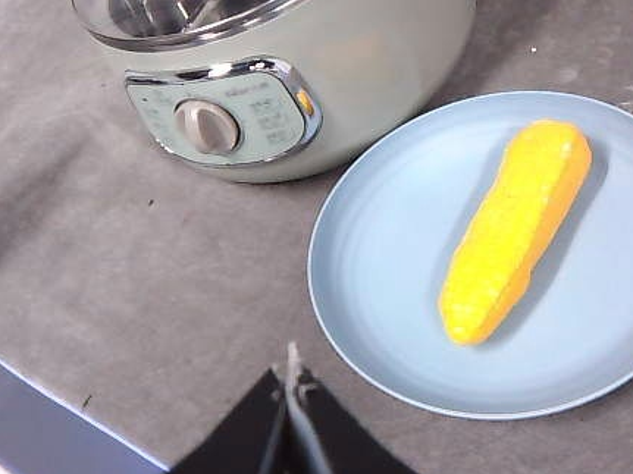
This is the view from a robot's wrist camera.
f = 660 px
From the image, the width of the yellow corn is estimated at 38 mm.
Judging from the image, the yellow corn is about 129 mm long.
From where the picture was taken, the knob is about 380 mm away.
